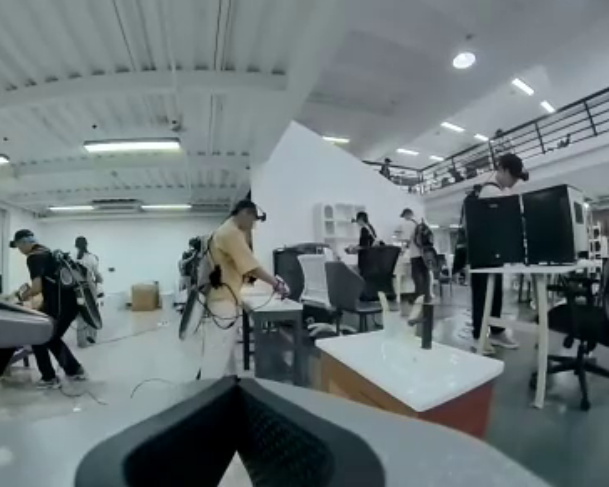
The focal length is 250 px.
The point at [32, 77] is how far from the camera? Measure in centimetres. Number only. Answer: 118.5
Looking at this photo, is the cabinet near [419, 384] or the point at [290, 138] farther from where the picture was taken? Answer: point at [290, 138]
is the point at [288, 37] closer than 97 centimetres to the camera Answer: no
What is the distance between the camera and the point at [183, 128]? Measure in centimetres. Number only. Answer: 219.8
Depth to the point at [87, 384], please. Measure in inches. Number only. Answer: 63.8
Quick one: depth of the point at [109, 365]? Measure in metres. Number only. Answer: 2.080
